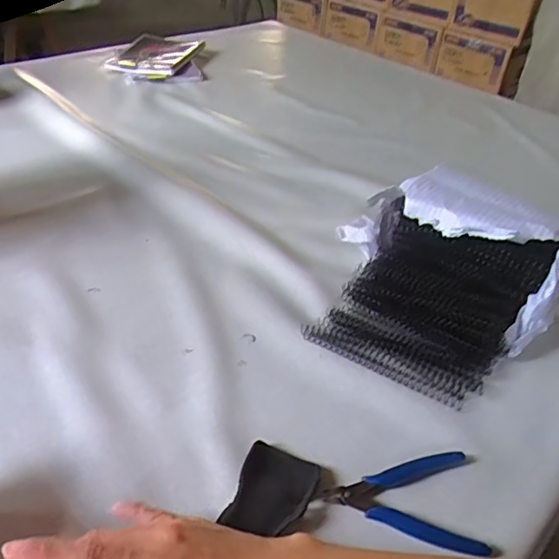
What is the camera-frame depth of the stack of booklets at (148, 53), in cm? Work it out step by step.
Opposite edges: (104, 67), (205, 42)
Actual size parallel to the image plane ≈ 23.3 cm
Size in pixels = √((205 - 104)² + (67 - 42)²) = 104 px
Focal length ≈ 520 px
Depth = focal length · actual size / size in pixels = 520 · 23.3 / 104 = 116.5 cm
